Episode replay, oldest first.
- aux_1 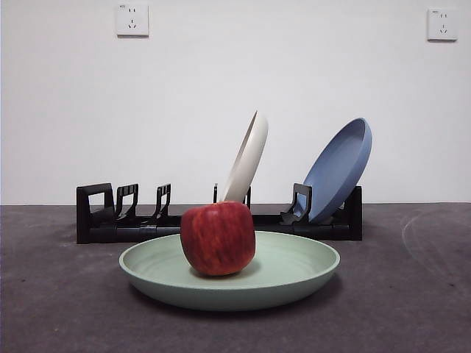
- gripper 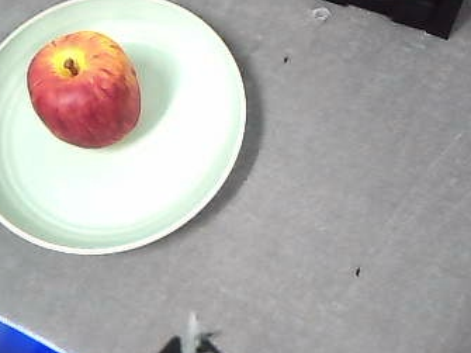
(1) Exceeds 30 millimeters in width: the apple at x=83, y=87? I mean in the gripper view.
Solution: yes
